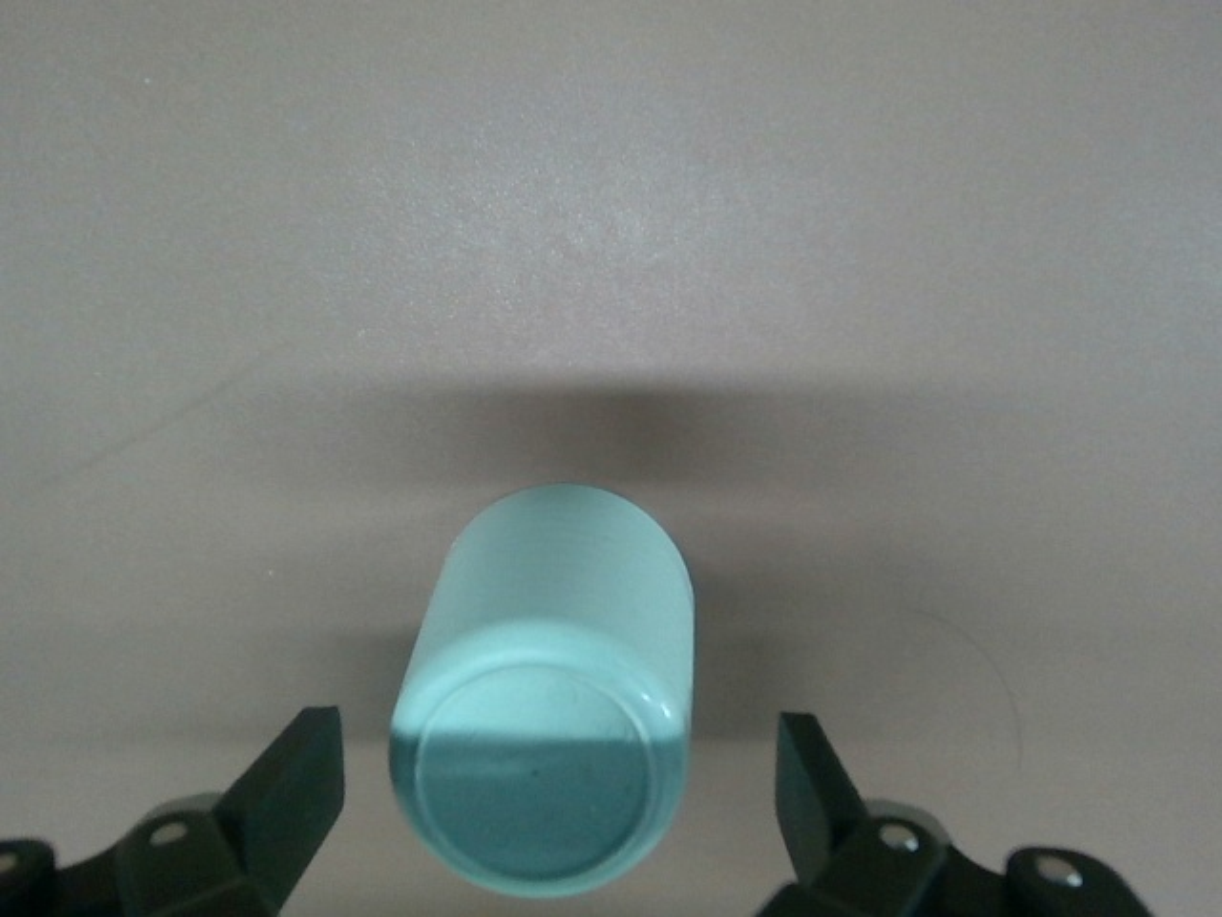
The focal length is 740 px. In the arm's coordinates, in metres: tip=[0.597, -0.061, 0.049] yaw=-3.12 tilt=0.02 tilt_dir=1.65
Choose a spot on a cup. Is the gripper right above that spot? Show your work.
Cup: at (550, 744)
Going straight down, the gripper lands at: (567, 730)
Offset right in the image ≈ -0.002 m
Offset up in the image ≈ 0.011 m
Image right, in the arm's axes = (cos(yaw), sin(yaw)) = (cos(-3.12), sin(-3.12)) = (-1.000, -0.022)
Image up, in the arm's axes = (-sin(yaw), cos(yaw)) = (0.022, -1.000)
Move = offset right × image right + offset up × image up = -0.002 × (-1.000, -0.022) + 0.011 × (0.022, -1.000) = (0.002, -0.011) m
New position = tip + move = (0.597, -0.061) + (0.002, -0.011) = (0.599, -0.072) m
Distance to move = √(0.002² + (-0.011)²) = 0.011 m
Lined up (within 0.02 m)? 0.011 < 0.02, so yes
